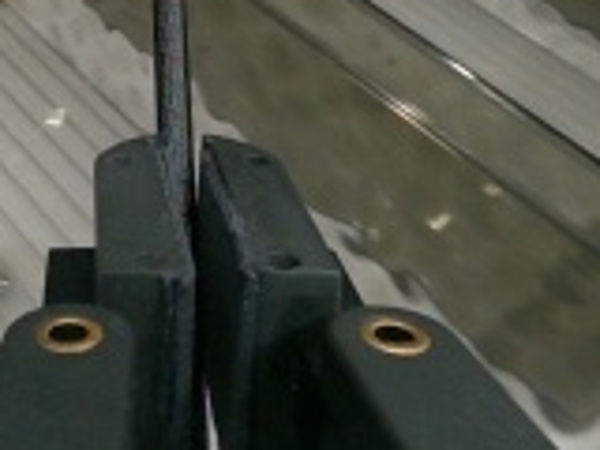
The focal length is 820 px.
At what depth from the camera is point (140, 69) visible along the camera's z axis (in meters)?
0.261

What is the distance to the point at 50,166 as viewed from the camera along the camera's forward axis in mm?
251

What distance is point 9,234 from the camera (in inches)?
9.09

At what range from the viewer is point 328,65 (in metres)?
0.206

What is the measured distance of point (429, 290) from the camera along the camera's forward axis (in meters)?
0.218

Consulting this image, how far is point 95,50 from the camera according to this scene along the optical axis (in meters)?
0.272

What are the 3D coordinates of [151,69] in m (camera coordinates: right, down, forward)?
(-0.047, -0.050, 0.257)

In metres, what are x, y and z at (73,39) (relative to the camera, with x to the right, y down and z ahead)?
(-0.080, -0.066, 0.278)

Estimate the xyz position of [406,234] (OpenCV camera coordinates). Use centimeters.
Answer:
(2.5, 0.2, 21.3)

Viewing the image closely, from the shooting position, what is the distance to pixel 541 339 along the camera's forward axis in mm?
202

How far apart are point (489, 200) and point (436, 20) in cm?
18.7

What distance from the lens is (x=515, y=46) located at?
1.182 feet

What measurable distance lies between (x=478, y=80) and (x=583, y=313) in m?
0.058

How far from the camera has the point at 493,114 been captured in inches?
8.27

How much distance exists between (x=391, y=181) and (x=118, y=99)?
0.111 meters
